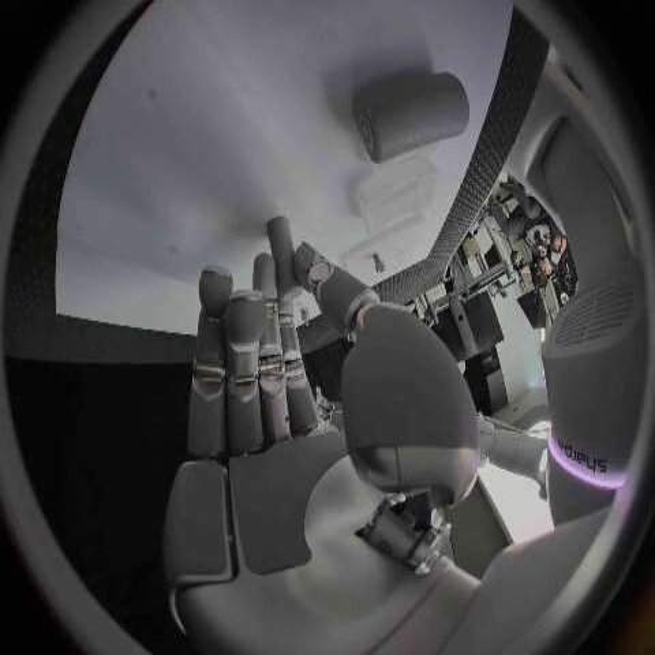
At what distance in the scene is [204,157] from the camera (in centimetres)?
6.0

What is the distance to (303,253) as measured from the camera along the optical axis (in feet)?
0.340

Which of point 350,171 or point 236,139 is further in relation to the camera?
point 350,171

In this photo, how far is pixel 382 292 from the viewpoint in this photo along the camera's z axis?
1.403ft

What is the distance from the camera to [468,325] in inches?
39.53

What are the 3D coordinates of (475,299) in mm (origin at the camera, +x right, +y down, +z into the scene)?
(1084, -153, 1026)

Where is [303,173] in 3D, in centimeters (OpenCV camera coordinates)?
(-1.2, -7.6, 9.8)

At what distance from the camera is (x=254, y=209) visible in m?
0.101

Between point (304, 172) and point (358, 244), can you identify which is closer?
point (304, 172)

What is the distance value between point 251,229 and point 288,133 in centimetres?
5.9

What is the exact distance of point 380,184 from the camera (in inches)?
5.06

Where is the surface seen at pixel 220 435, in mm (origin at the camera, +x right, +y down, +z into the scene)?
(-47, 40, 69)

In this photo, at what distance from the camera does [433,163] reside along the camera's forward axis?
0.120m

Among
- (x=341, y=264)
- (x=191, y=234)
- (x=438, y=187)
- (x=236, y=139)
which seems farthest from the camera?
(x=341, y=264)

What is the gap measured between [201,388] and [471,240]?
5.117 feet

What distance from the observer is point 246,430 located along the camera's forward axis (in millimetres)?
74

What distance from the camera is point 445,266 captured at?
0.456m

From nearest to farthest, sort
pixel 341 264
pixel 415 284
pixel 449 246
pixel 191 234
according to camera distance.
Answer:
pixel 191 234 < pixel 341 264 < pixel 449 246 < pixel 415 284

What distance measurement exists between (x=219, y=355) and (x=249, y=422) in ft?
0.095

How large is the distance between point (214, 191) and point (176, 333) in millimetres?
194

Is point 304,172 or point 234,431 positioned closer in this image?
point 234,431

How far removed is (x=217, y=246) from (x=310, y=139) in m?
0.083

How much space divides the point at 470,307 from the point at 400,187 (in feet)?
4.370
